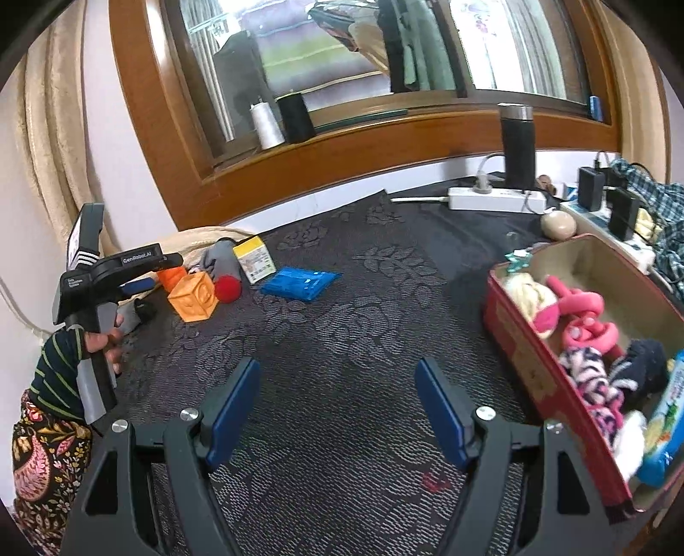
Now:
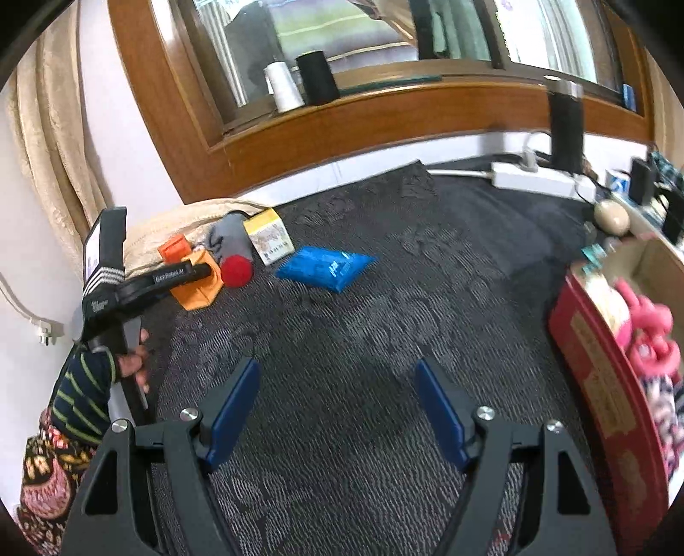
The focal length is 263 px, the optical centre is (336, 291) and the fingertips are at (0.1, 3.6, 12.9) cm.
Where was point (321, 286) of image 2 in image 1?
[296, 298]
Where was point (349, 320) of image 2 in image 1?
[318, 323]
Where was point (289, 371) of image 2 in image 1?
[270, 365]
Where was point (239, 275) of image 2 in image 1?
[230, 292]
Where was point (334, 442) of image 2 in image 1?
[308, 432]
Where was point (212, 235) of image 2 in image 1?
[205, 258]
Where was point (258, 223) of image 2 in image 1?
[245, 248]
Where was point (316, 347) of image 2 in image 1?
[293, 344]
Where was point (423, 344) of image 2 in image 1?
[375, 338]
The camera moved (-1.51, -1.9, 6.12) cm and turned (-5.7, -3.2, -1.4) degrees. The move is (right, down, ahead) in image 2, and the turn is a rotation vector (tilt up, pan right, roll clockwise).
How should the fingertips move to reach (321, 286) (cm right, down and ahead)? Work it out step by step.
In image 1: (296, 298)
Lens distortion: small
Corrected for the turn = (296, 298) rotated by (5.7, 3.2, 1.4) degrees = (311, 271)
Parallax in y = 271 - 286 = -15 px
Pixels from centre = 271 - 291 = -20 px
Depth = (focal length × move down - pixels from centre × move ahead) / parallax = (263 × (-1.9) - (-20) × 6.12) / (-15) = (-499.7 - (-122.4)) / (-15) = -377.3 / (-15) = 25.2 cm
Right of the camera = (x - centre x) × depth / focal length = (321 - 336) × 25.2 / 263 = -1.4 cm
Down from the camera = (y - centre y) × depth / focal length = (286 - 291) × 25.2 / 263 = -0.5 cm
Offset = (right, down, depth) - fingertips = (-1.4, -0.5, 25.2) - (0.1, 3.6, 12.9) = (-1.5, -4.1, 12.3) cm
Between the fingers? no
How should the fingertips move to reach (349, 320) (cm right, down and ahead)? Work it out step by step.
In image 1: (318, 323)
Lens distortion: small
Corrected for the turn = (318, 323) rotated by (5.7, 3.2, 1.4) degrees = (332, 296)
Parallax in y = 296 - 320 = -24 px
Pixels from centre = 296 - 291 = 5 px
Depth = (focal length × move down - pixels from centre × move ahead) / parallax = (263 × (-1.9) - 5 × 6.12) / (-24) = (-499.7 - 30.6) / (-24) = -530.3 / (-24) = 22.1 cm
Right of the camera = (x - centre x) × depth / focal length = (349 - 336) × 22.1 / 263 = 1.1 cm
Down from the camera = (y - centre y) × depth / focal length = (320 - 291) × 22.1 / 263 = 2.4 cm
Offset = (right, down, depth) - fingertips = (1.1, 2.4, 22.1) - (0.1, 3.6, 12.9) = (1.0, -1.2, 9.2) cm
Between the fingers? no
